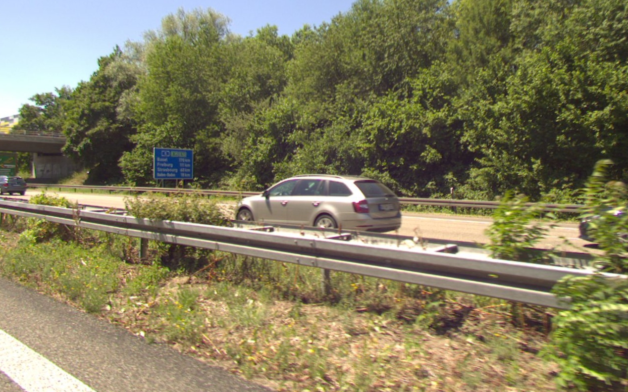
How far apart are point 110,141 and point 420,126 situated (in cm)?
4864

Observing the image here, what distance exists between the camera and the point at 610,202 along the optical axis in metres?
3.84

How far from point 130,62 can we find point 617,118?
60519 millimetres

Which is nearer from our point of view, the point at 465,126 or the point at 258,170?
the point at 465,126

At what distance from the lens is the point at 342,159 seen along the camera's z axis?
33.6 m

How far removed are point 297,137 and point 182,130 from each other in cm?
1953

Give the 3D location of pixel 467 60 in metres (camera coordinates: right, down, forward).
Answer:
(9.82, -8.43, 30.89)

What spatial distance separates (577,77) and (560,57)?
4.40 feet

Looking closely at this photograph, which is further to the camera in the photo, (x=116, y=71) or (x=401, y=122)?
(x=116, y=71)

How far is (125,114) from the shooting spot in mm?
61121

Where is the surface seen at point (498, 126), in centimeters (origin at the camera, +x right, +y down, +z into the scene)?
(1002, -363, 2636)

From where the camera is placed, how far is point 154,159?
4363 centimetres

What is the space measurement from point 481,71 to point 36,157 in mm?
73151

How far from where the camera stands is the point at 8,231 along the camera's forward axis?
11871 mm

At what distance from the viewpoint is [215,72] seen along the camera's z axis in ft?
167

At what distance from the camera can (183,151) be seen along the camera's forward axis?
45.6m

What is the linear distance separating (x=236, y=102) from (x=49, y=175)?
44.1m

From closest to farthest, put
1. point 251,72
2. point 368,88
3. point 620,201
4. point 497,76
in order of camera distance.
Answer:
1. point 620,201
2. point 497,76
3. point 368,88
4. point 251,72

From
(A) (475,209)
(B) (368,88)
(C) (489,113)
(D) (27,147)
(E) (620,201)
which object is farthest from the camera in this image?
(D) (27,147)

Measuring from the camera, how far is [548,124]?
78.7 feet

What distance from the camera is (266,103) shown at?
46.1 metres

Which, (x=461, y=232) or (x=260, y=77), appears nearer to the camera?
(x=461, y=232)

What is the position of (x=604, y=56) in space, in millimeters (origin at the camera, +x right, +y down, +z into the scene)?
(14906, -6968, 24630)
